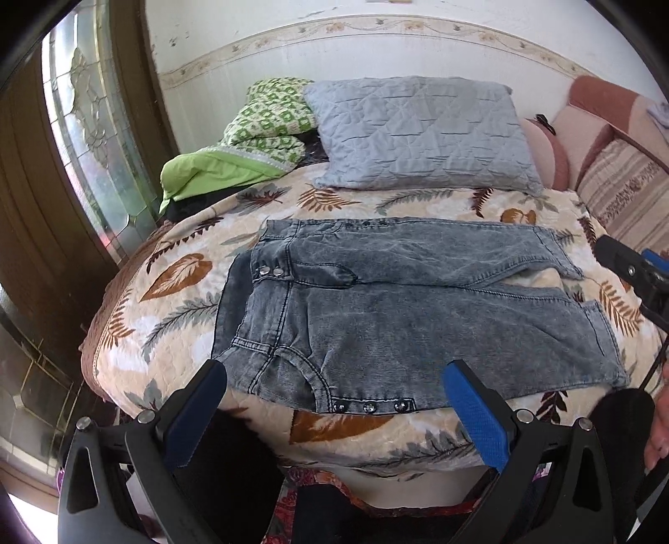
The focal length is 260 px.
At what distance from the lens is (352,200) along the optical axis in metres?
0.581

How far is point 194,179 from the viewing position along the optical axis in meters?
0.599

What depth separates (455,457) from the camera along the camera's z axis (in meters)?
0.233

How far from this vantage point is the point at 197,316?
364 mm

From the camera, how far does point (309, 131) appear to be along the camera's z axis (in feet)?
2.262

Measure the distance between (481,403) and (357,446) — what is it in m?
0.222

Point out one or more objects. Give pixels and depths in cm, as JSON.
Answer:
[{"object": "bed", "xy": [175, 301], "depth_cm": 39.1}]

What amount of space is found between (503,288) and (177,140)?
1385 millimetres

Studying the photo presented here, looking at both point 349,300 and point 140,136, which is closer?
point 349,300

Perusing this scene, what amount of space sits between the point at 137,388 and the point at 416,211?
63.7 centimetres

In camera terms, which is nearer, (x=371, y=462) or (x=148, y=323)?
(x=371, y=462)

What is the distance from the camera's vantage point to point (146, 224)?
0.881 meters

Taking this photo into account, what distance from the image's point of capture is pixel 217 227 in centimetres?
56.5

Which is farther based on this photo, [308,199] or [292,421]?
[308,199]

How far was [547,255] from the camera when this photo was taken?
0.337m

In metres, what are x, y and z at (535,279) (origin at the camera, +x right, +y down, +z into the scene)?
(0.341, -0.015, 0.336)

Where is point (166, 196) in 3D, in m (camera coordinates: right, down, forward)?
(-0.511, -0.282, 0.627)

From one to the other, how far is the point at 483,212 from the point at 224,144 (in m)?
0.718
